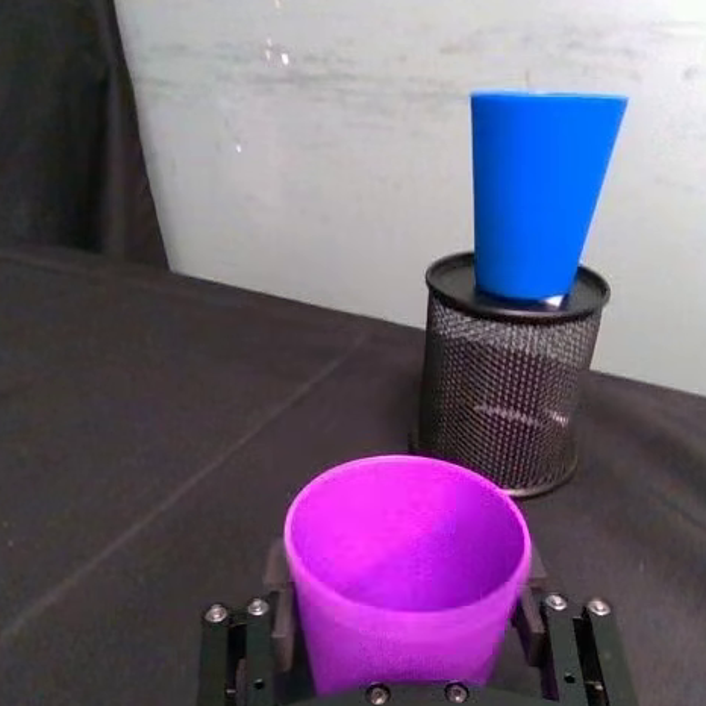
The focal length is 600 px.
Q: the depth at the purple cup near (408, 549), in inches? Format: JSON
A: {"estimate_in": 6.5}
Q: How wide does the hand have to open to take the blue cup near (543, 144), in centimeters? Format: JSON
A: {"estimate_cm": 5.0}
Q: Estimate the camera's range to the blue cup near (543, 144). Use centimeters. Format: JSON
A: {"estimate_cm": 22.7}
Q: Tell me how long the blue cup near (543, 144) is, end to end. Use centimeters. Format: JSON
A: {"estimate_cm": 8.2}
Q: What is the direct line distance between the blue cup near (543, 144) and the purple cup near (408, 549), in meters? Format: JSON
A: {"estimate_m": 0.159}
